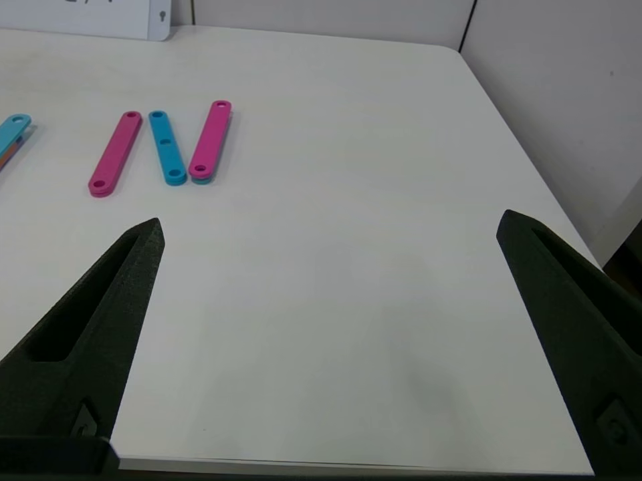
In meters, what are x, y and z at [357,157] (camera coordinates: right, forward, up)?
(0.033, 0.409, 0.077)

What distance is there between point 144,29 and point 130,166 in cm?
30.5

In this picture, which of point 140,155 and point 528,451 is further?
point 140,155

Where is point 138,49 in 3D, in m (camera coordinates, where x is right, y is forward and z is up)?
(-0.232, 0.541, 0.243)

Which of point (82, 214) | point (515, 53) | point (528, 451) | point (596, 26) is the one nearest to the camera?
point (528, 451)

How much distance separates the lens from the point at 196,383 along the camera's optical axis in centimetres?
22.7

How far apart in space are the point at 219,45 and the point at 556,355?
0.588 meters

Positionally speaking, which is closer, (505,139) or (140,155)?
(140,155)

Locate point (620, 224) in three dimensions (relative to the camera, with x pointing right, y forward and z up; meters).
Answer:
(0.268, 0.402, 0.015)

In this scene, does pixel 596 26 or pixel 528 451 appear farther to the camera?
pixel 596 26

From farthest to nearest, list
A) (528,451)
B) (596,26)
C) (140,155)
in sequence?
(596,26)
(140,155)
(528,451)

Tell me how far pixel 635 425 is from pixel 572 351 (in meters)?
0.019

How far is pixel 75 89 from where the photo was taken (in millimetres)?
453

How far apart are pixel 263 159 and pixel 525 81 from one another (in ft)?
1.088

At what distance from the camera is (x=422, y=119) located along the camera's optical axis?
1.581ft

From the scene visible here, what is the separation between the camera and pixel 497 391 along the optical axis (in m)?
0.246

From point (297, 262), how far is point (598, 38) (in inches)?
13.77

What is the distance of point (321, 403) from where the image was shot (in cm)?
22.8

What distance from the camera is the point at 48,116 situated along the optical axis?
16.08 inches

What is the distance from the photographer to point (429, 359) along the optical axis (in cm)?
25.6

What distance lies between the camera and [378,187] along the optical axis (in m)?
0.379

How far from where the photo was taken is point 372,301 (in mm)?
284

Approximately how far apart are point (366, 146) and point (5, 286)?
1.042ft
